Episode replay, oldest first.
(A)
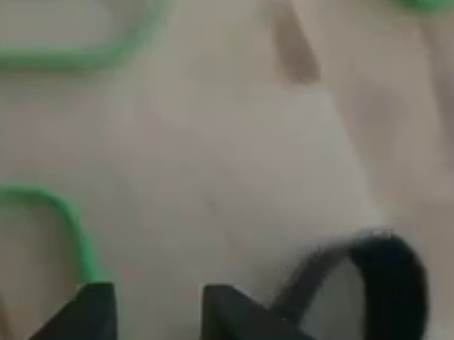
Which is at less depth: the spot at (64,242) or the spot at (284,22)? The spot at (64,242) is in front.
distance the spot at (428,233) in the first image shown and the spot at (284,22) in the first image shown About 5.8 cm.
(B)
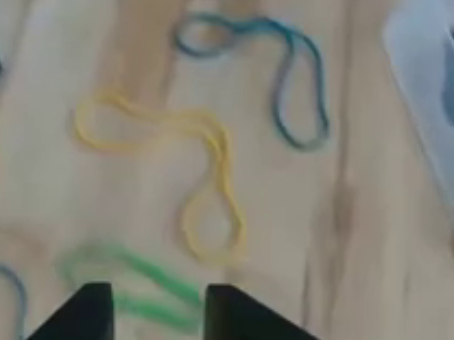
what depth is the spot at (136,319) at Its depth is about 33.9 cm.
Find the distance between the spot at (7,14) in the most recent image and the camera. I'd estimate 38.7 cm.
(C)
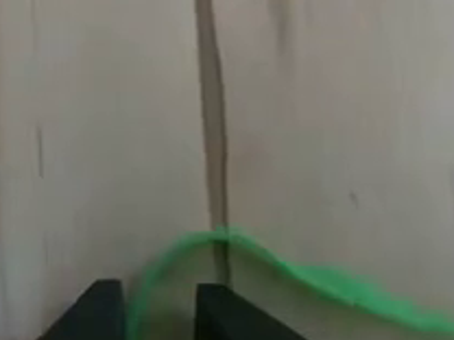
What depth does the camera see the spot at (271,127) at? It's about 11.5 cm away.
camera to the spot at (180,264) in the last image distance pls I'd estimate 10.9 cm.
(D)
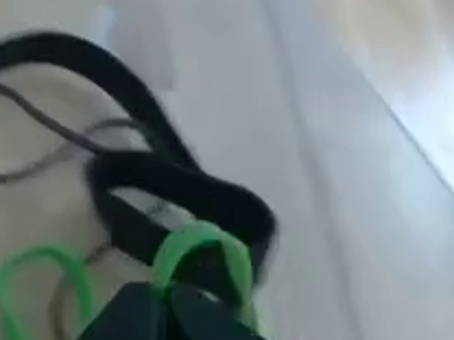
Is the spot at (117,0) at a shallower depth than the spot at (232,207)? no
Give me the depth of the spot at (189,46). The depth is 26.4 cm.
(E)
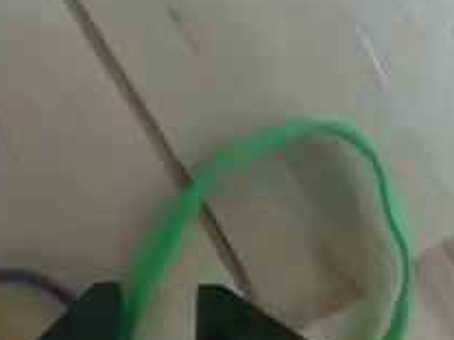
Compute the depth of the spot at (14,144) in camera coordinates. I'd estimate 10.6 cm.
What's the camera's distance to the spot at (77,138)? Looks like 10.8 cm.
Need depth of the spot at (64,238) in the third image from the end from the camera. The spot at (64,238) in the third image from the end sits about 10.6 cm away.
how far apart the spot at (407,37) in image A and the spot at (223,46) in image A The distance is about 4.7 cm.
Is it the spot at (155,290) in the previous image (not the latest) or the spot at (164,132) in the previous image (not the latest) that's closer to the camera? That's the spot at (155,290) in the previous image (not the latest).
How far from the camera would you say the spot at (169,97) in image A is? About 15.5 cm.
